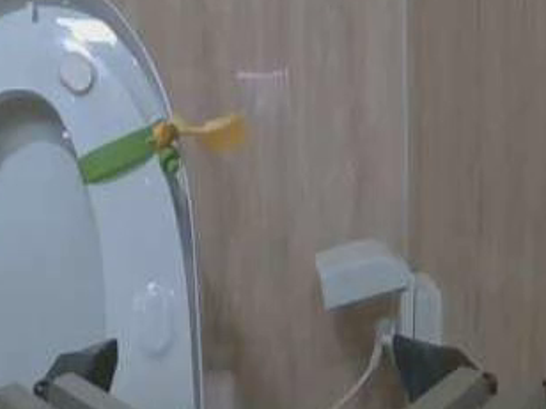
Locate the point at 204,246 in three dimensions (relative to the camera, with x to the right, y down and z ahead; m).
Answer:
(-0.108, 0.047, 0.876)

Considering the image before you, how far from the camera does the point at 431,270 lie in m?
0.77

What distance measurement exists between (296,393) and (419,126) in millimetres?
348

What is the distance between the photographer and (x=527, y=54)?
51.3cm

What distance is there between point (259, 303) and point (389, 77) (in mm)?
322

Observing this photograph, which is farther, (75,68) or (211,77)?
(211,77)

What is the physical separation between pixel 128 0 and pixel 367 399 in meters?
0.57

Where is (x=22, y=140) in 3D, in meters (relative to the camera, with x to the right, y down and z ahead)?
(-0.268, -0.051, 0.591)

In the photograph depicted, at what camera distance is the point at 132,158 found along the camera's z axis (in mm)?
547

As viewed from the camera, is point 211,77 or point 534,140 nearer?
point 534,140

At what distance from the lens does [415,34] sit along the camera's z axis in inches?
32.27

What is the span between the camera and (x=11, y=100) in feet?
1.90

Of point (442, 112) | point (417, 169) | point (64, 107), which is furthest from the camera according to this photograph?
point (417, 169)

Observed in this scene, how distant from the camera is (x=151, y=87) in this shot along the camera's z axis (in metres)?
0.57

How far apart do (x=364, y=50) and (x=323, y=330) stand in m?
0.32

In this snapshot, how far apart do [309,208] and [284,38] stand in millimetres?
196

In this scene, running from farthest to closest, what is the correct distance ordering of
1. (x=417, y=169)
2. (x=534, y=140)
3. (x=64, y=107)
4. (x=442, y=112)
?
(x=417, y=169) > (x=442, y=112) > (x=64, y=107) > (x=534, y=140)

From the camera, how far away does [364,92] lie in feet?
2.85

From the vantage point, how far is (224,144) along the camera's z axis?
0.54 m

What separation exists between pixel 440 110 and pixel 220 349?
16.38 inches

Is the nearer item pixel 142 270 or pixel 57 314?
pixel 142 270

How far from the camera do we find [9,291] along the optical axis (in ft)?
1.92

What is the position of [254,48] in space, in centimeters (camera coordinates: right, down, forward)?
(-3.1, -17.7, 86.1)
